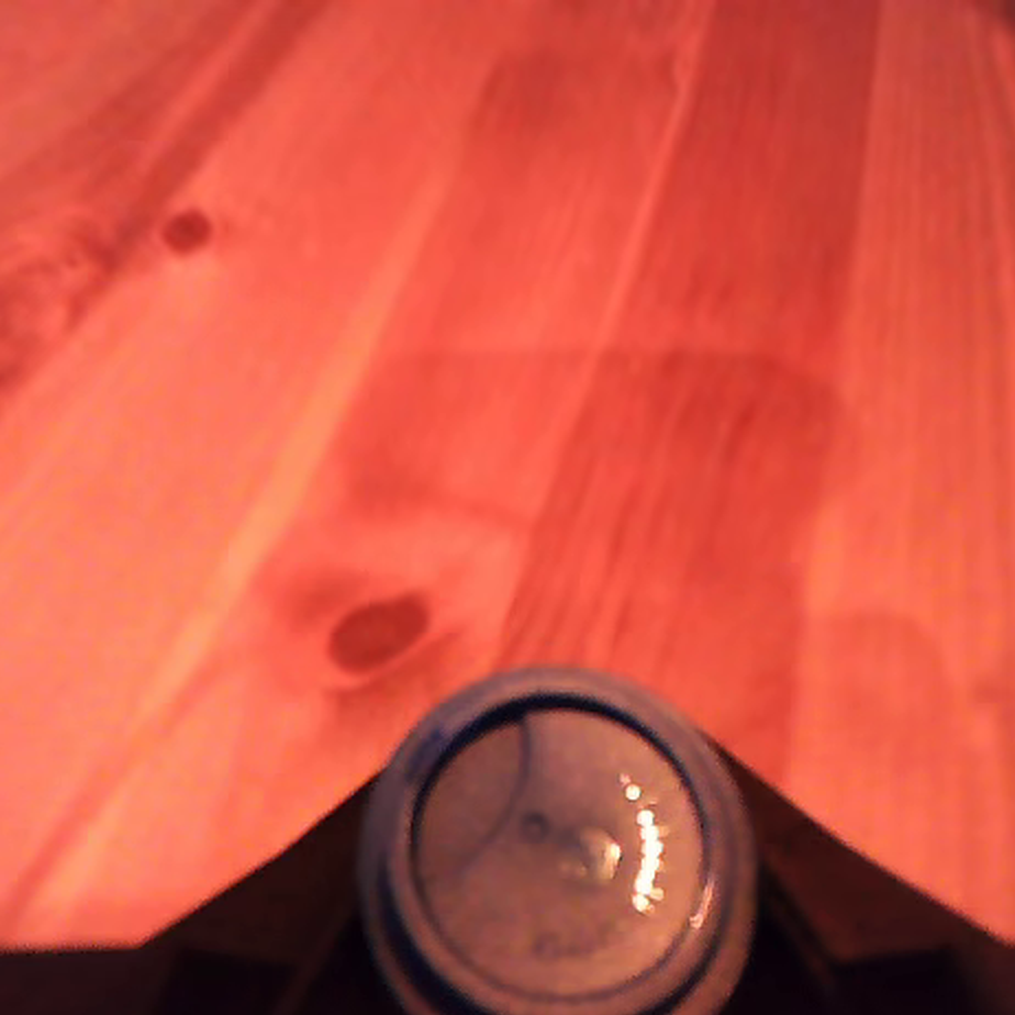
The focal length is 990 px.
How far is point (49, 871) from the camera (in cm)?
15.5
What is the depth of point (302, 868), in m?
0.091
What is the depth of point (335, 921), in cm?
8.2
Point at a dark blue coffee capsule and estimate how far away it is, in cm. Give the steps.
Location: (561, 868)
Edges: (361, 858), (754, 862)
Size in the image = √((754 − 361)² + (862 − 858)²) = 393 px
Actual size ≈ 3.3 cm
Depth = focal length × actual size ÷ size in the image = 990 × 3.3 ÷ 393 = 8.3 cm
